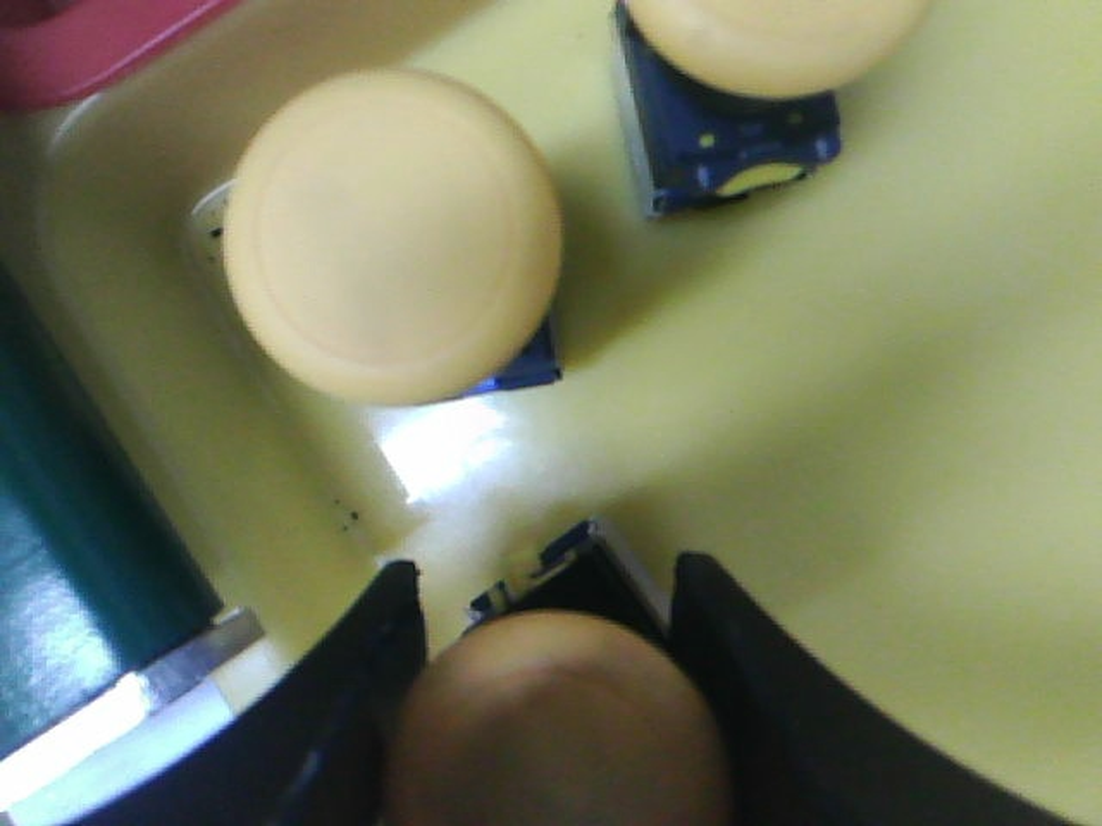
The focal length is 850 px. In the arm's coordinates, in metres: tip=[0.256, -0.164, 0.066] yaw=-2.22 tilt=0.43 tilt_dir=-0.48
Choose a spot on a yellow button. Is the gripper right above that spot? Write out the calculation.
Yellow button: at (555, 721)
Where the gripper would land: (567, 626)
Gap right in the image ~ 0.001 m
Gap up in the image ~ -0.002 m
Image right, in the arm's axes = (cos(yaw), sin(yaw)) = (cos(-2.22), sin(-2.22)) = (-0.605, -0.797)
Image up, in the arm's axes = (-sin(yaw), cos(yaw)) = (0.797, -0.605)
Move = gap right * image right + gap up * image up = 0.001 * (-0.605, -0.797) + (-0.002) * (0.797, -0.605) = (-0.002, 0.000) m
Target = tip + move = (0.256, -0.164) + (-0.002, 0.000) = (0.254, -0.164) m
Distance to move = sqrt((-0.002)**2 + 0.000**2) = 0.002 m
Lined up (within 0.02 m)? 0.002 < 0.02, so yes
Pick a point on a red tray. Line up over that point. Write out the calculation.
Red tray: at (85, 36)
Where the gripper would land: (567, 626)
Gap right in the image ~ -0.080 m
Gap up in the image ~ 0.096 m
Image right, in the arm's axes = (cos(yaw), sin(yaw)) = (cos(-2.22), sin(-2.22)) = (-0.605, -0.797)
Image up, in the arm's axes = (-sin(yaw), cos(yaw)) = (0.797, -0.605)
Move = gap right * image right + gap up * image up = -0.080 * (-0.605, -0.797) + 0.096 * (0.797, -0.605) = (0.125, 0.006) m
Target = tip + move = (0.256, -0.164) + (0.125, 0.006) = (0.381, -0.158) m
Distance to move = sqrt(0.125**2 + 0.006**2) = 0.125 m
Lined up before moving (within 0.02 m)? 0.125 >= 0.02, so no
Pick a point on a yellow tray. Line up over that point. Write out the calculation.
Yellow tray: at (896, 432)
Where the gripper would land: (567, 626)
Gap right in the image ~ 0.061 m
Gap up in the image ~ 0.025 m
Image right, in the arm's axes = (cos(yaw), sin(yaw)) = (cos(-2.22), sin(-2.22)) = (-0.605, -0.797)
Image up, in the arm's axes = (-sin(yaw), cos(yaw)) = (0.797, -0.605)
Move = gap right * image right + gap up * image up = 0.061 * (-0.605, -0.797) + 0.025 * (0.797, -0.605) = (-0.017, -0.064) m
Target = tip + move = (0.256, -0.164) + (-0.017, -0.064) = (0.239, -0.228) m
Distance to move = sqrt((-0.017)**2 + (-0.064)**2) = 0.066 m
Lined up before moving (within 0.02 m)? 0.066 >= 0.02, so no
